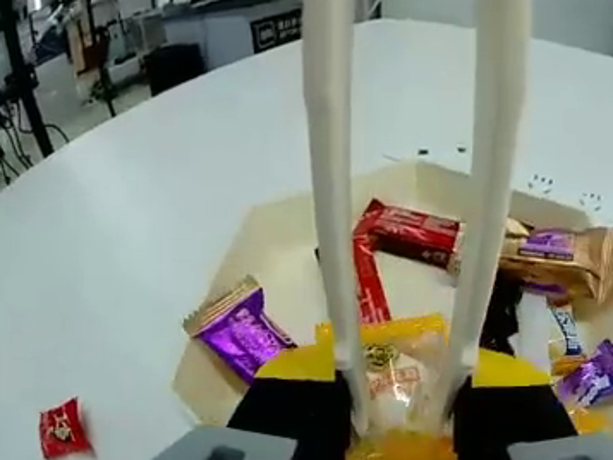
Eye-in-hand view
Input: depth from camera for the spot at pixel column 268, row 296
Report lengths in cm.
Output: Looks like 20.0 cm.
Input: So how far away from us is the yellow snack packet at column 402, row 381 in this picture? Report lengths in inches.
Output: It's 4.4 in away.
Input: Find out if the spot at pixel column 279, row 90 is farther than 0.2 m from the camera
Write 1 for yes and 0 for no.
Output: 1
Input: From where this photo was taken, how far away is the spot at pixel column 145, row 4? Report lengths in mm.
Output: Somewhere near 4384 mm.
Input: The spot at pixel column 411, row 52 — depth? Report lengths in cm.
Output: 54.6 cm.
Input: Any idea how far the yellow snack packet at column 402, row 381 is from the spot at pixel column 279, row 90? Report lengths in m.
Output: Around 0.439 m.
